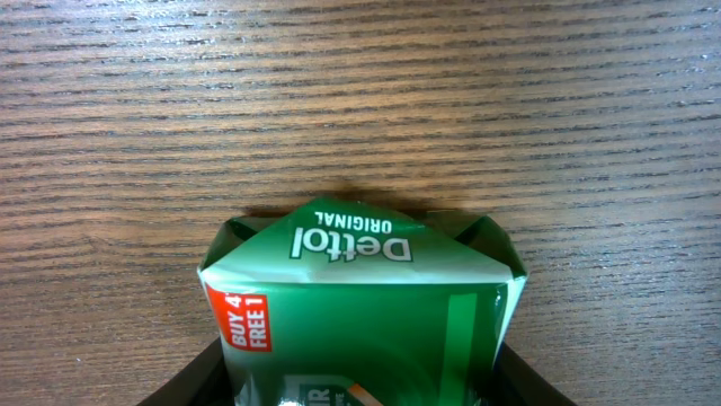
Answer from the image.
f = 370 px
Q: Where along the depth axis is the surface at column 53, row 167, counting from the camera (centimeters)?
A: around 7.8 cm
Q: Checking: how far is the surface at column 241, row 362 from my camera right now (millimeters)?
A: around 62 mm
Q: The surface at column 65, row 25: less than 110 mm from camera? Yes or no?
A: yes
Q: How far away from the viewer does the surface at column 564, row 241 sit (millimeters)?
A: around 86 mm
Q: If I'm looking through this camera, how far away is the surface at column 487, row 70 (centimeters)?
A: around 6.9 cm
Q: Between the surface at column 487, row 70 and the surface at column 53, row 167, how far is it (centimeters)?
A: around 9.2 cm
